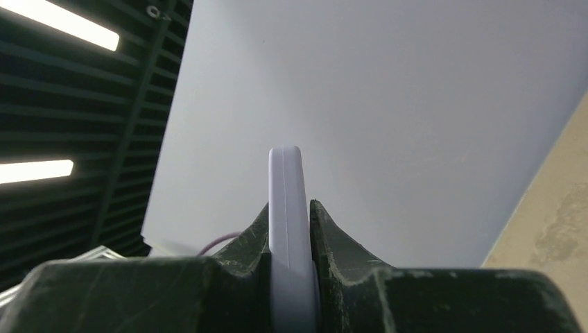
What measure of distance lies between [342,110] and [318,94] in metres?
0.074

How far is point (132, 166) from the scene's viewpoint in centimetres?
270.4

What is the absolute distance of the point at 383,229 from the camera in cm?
76.7

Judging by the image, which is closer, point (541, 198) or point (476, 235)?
point (541, 198)

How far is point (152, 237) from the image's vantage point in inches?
41.19

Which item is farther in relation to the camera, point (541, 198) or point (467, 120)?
point (467, 120)

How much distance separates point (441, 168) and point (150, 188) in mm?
2958

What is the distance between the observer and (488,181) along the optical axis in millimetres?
695

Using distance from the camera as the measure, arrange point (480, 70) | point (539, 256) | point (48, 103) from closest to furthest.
1. point (539, 256)
2. point (480, 70)
3. point (48, 103)

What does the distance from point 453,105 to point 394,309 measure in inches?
29.72

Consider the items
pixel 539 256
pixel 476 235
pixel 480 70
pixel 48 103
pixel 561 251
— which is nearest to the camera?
pixel 561 251

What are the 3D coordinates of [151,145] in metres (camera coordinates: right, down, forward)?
(-1.385, -0.237, 2.801)

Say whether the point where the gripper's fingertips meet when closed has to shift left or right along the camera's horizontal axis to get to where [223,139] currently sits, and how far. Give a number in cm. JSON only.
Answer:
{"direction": "left", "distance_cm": 21.3}

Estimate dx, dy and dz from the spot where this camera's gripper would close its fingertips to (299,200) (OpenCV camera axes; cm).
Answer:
(0.2, -1.6, -4.7)

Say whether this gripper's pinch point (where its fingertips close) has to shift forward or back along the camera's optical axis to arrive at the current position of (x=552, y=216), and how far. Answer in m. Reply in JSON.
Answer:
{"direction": "forward", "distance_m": 0.381}

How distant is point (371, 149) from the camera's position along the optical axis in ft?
2.440

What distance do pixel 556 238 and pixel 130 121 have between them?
274.7cm

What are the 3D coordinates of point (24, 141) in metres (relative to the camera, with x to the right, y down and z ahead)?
(-1.751, -0.183, 1.893)

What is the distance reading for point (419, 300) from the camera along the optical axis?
3.4cm

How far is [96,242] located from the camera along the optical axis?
2.652 m

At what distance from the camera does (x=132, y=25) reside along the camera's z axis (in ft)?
7.163

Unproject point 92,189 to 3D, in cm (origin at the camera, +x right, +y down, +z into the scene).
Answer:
(-169.8, 15.1, 244.4)

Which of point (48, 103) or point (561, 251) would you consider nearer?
point (561, 251)

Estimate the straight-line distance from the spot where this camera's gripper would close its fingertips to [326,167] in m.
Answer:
0.633

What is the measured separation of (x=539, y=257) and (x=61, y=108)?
2595 mm

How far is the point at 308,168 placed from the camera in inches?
31.09

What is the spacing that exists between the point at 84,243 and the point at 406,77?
296.9 cm
